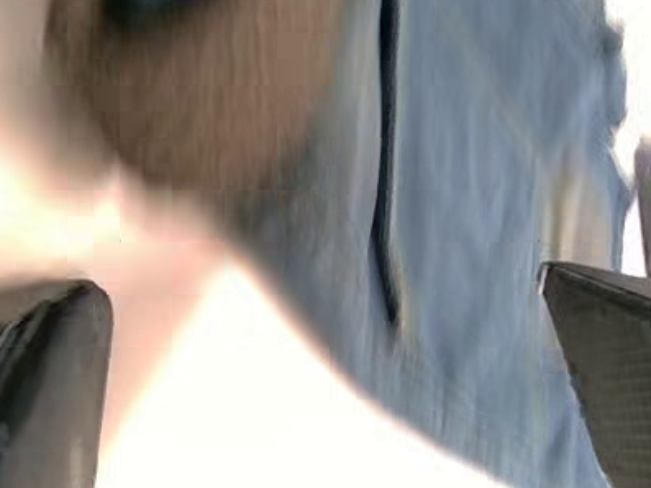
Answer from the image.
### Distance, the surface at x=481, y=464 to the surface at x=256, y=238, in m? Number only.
0.130

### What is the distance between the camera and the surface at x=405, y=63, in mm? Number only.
181

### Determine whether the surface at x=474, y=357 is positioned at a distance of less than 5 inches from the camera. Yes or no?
No.

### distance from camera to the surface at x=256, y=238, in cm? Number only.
12.3

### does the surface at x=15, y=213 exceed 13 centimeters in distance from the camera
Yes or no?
No.

